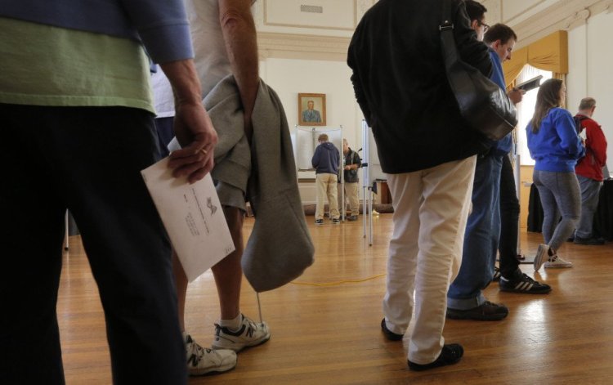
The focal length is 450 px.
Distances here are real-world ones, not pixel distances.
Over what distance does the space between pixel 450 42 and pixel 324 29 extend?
899 cm

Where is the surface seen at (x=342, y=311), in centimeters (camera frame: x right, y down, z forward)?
(17, 54, 209)

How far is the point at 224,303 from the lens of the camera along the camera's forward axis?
4.95ft

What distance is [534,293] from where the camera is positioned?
2.43 meters

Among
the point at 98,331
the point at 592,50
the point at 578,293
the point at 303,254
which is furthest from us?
the point at 592,50

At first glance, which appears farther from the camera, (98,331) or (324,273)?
(324,273)

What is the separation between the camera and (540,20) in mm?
7840

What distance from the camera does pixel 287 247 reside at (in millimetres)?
1201

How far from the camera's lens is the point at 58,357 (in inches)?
32.0

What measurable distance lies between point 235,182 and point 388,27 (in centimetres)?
76

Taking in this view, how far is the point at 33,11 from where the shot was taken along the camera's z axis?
0.60 metres

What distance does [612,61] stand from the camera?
6.39 m

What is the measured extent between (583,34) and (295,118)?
536 centimetres

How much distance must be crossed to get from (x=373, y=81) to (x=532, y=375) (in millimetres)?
1063

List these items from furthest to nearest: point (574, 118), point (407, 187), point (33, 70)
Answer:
point (574, 118) → point (407, 187) → point (33, 70)

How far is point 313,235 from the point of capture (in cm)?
547

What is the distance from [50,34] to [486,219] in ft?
5.89

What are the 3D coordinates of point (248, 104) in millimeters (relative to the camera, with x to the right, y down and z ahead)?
(-165, -250, 1285)

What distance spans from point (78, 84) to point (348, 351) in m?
1.27

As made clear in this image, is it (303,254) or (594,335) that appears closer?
(303,254)

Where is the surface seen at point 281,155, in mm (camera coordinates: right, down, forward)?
(-72, -106, 1309)

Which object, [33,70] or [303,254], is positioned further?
[303,254]

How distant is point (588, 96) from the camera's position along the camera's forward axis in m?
6.79
